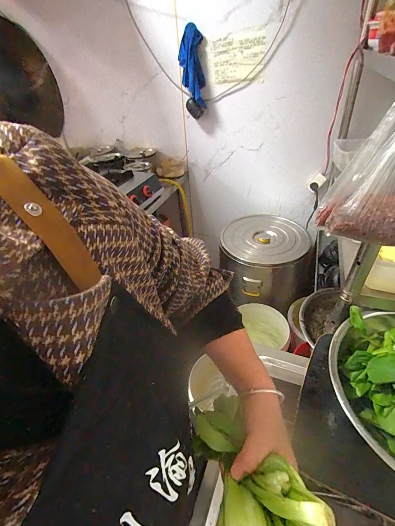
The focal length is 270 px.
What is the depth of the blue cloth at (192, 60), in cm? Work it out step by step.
Edges: (190, 22), (195, 102)
Real size ≈ 39.2 cm
Apparent size = √((195 − 190)² + (102 − 22)²) = 80 px
Depth = focal length × real size / apparent size = 270 × 39.2 / 80 = 132.3 cm
